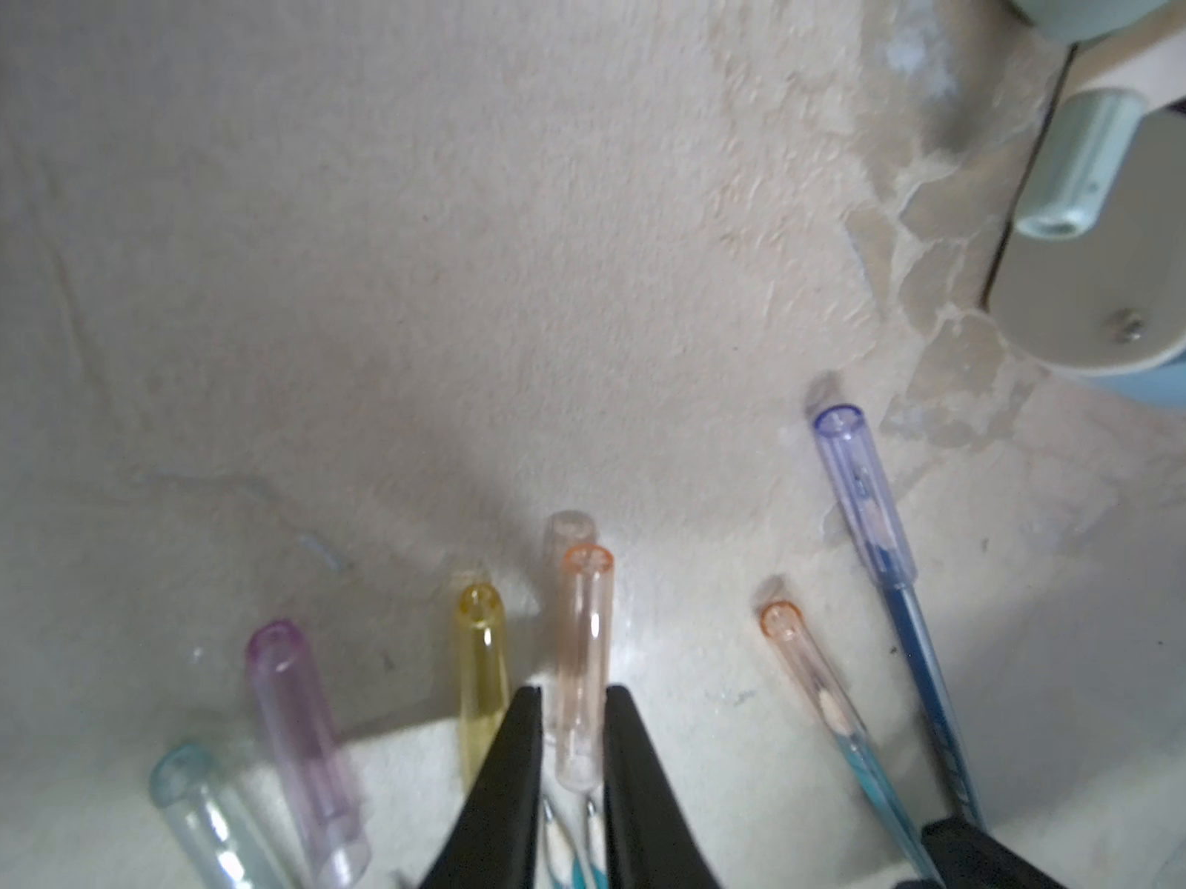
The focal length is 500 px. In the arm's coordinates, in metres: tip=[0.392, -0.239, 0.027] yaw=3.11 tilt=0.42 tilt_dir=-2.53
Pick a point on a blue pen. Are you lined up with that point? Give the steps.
Blue pen: at (841, 427)
Where the gripper would land: (567, 686)
Gap right in the image: about 0.060 m
Gap up in the image: about 0.048 m
Image right, in the arm's axes = (cos(yaw), sin(yaw)) = (cos(3.11), sin(3.11)) = (-1.000, 0.032)
Image up, in the arm's axes = (-sin(yaw), cos(yaw)) = (-0.032, -1.000)
Move = gap right * image right + gap up * image up = 0.060 * (-1.000, 0.032) + 0.048 * (-0.032, -1.000) = (-0.062, -0.046) m
Goal = tip + move = (0.392, -0.239) + (-0.062, -0.046) = (0.330, -0.285) m
Length of the move = sqrt((-0.062)^2 + (-0.046)^2) = 0.077 m
Lined up (within 0.02 m)? 0.077 >= 0.02, so no
